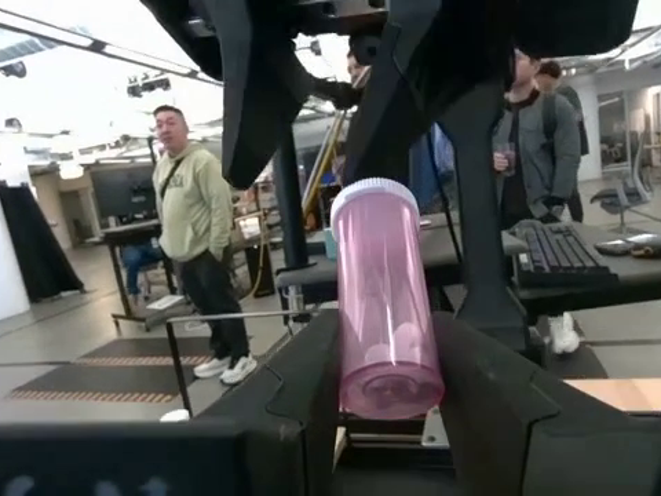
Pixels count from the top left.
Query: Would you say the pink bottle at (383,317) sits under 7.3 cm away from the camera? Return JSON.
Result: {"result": false}
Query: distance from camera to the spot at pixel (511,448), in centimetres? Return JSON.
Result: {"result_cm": 6.2}
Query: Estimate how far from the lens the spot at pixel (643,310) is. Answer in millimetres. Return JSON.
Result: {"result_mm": 2734}
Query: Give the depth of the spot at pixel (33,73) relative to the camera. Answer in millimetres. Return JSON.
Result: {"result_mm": 4594}
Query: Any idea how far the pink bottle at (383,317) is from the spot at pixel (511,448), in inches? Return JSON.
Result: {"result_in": 1.6}
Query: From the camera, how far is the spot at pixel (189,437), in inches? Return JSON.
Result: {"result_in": 1.4}
